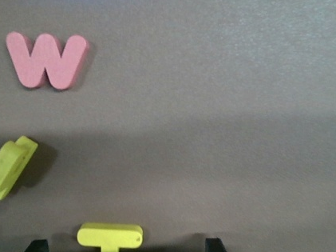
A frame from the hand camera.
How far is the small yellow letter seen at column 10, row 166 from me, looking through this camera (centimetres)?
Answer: 13.2 cm
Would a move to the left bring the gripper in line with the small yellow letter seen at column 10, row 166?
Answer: yes
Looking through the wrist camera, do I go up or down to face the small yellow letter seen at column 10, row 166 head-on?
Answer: up
